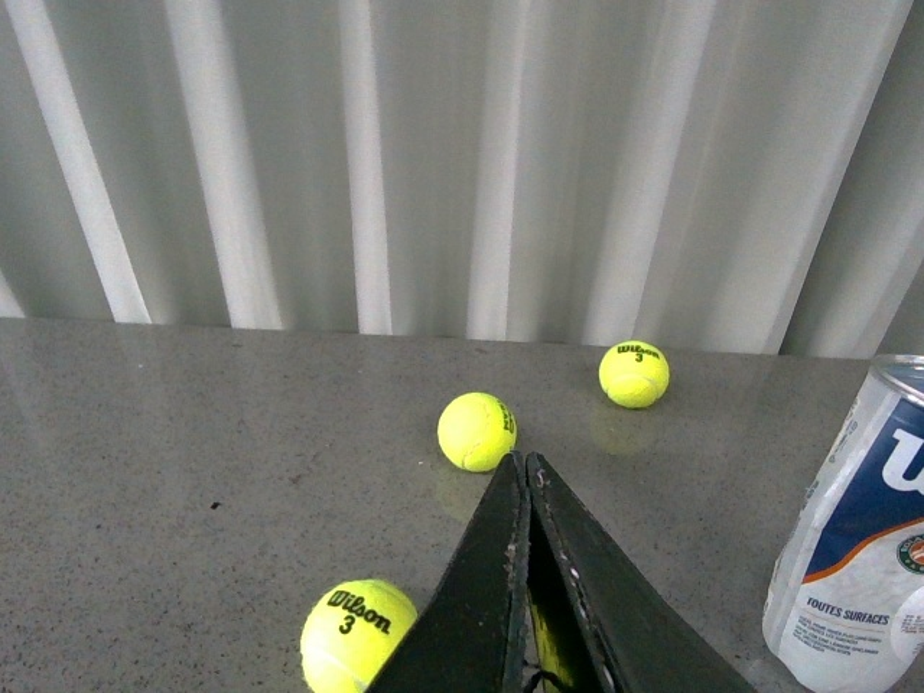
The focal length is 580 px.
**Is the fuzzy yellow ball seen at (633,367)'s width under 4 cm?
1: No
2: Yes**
1

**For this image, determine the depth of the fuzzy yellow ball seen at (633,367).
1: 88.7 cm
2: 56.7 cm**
2

